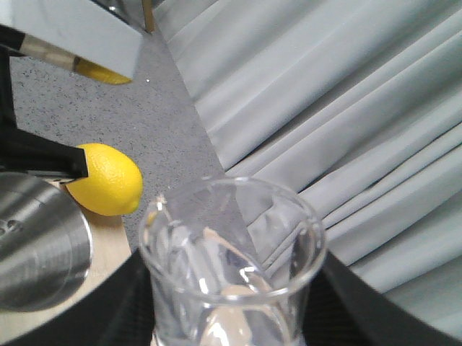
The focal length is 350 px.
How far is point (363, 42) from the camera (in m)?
0.615
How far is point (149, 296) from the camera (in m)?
0.095
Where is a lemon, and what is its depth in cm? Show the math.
Location: (111, 191)
Edge pixels: (97, 212), (115, 148)
Size in the image = √((115 − 97)² + (212 − 148)²) = 66 px
True size ≈ 6.7 cm
Depth = focal length × true size ÷ size in the image = 350 × 6.7 ÷ 66 = 35.5 cm
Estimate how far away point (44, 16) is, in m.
0.109
